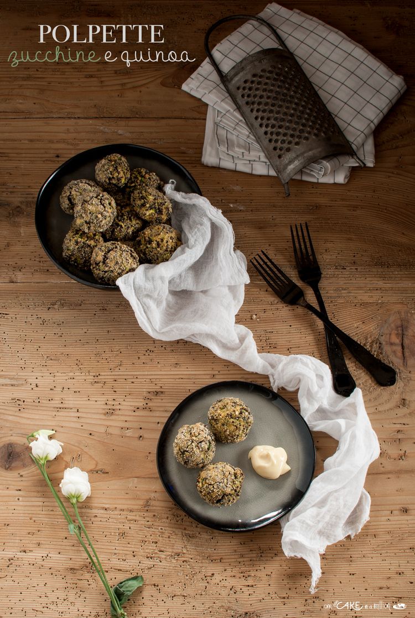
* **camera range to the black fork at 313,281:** 1.031m
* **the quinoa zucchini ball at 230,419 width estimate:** 0.050m
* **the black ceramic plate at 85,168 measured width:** 0.171m
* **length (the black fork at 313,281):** 0.213m
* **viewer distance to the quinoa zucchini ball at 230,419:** 0.931m
